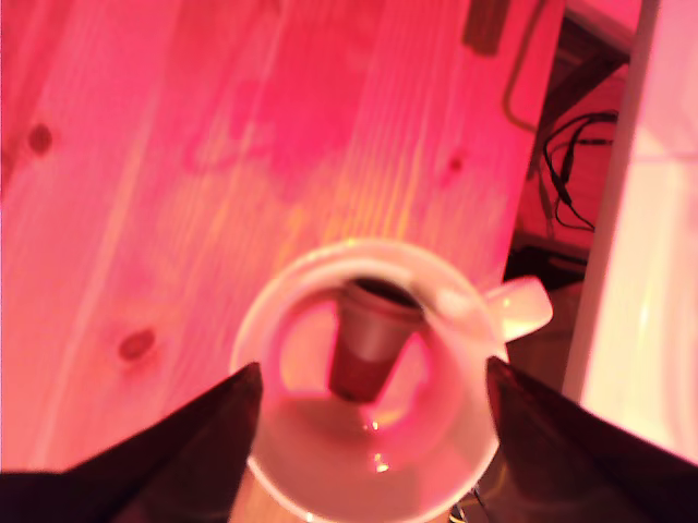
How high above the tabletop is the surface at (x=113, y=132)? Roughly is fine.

about 0 millimeters

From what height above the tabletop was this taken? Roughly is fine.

about 229 millimeters

